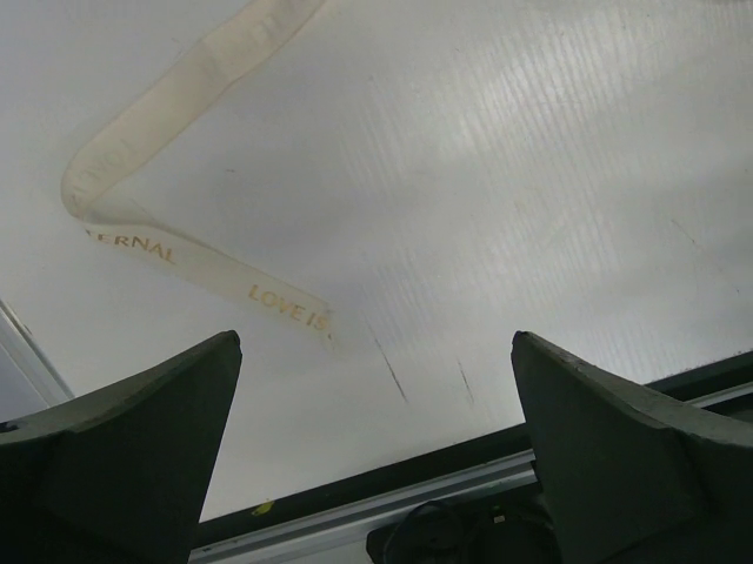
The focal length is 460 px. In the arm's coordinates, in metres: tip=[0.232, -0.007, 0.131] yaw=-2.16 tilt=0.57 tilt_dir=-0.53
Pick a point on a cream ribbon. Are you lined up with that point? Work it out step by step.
Cream ribbon: at (247, 40)
Going straight down, the gripper lands at: (385, 253)
Error right in the picture ≈ -0.068 m
Error up in the picture ≈ 0.109 m
Picture right, in the arm's axes = (cos(yaw), sin(yaw)) = (cos(-2.16), sin(-2.16)) = (-0.556, -0.831)
Picture up, in the arm's axes = (-sin(yaw), cos(yaw)) = (0.831, -0.556)
Move = error right × picture right + error up × picture up = -0.068 × (-0.556, -0.831) + 0.109 × (0.831, -0.556) = (0.128, -0.004) m
Target = tip + move = (0.232, -0.007) + (0.128, -0.004) = (0.360, -0.011) m
Distance to move = √(0.128² + (-0.004)²) = 0.128 m
Lined up (within 0.02 m)? 0.128 ≥ 0.02, so no
